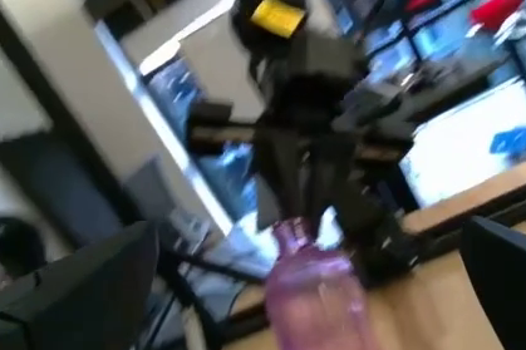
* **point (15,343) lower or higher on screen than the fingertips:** lower
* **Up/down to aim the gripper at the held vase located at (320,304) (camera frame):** down
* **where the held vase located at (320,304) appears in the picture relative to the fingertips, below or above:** below
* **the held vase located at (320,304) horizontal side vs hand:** right
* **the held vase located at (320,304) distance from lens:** 0.237 meters
